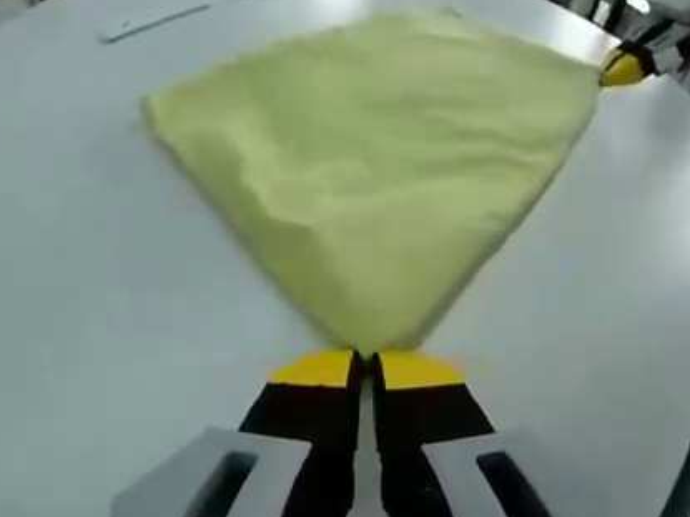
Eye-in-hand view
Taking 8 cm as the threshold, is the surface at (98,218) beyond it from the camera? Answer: yes
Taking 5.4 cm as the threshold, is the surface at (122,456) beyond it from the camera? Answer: yes
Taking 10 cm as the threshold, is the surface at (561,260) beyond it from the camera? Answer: yes
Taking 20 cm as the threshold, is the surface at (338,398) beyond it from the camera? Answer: no
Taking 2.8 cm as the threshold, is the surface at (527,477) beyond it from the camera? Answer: yes
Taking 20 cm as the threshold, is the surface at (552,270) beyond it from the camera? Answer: no
